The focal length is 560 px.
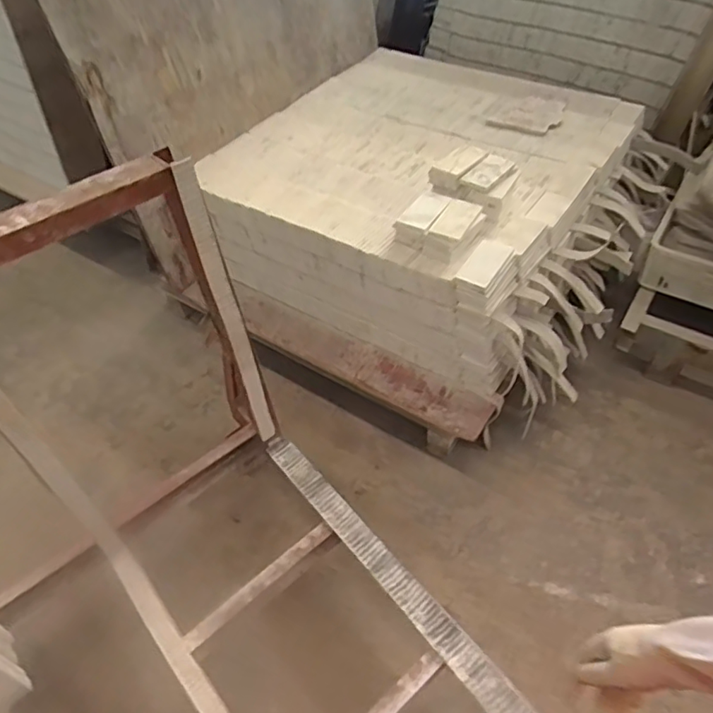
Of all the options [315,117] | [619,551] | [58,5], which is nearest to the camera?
[58,5]

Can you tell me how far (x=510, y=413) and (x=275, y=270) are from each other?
29.45 inches

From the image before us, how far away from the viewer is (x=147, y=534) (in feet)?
4.10

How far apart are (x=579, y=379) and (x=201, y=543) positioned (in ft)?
3.66

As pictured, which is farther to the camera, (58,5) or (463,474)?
(463,474)

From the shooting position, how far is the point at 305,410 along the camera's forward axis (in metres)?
1.56

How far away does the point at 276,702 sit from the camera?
1.15m

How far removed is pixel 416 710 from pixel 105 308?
142.8 cm

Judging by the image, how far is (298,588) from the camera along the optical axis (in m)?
1.21

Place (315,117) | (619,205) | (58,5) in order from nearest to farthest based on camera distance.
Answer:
1. (58,5)
2. (619,205)
3. (315,117)

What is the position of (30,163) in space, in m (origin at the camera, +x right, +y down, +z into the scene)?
(-1.118, -0.661, 1.910)

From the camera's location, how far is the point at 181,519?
1.29 m

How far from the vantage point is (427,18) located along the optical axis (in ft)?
6.72

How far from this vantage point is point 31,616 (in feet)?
3.69

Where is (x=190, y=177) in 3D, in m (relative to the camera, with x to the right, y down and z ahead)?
(-0.256, -0.276, 0.865)

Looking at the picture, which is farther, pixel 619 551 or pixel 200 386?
pixel 200 386

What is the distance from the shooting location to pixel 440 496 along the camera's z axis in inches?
54.34

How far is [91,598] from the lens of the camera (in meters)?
1.18

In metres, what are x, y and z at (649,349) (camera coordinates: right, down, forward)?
(0.797, -0.020, 1.545)

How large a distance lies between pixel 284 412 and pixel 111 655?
67.7 centimetres

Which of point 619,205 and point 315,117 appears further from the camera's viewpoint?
point 315,117

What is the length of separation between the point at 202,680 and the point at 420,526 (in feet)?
1.84

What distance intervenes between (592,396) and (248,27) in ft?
4.57
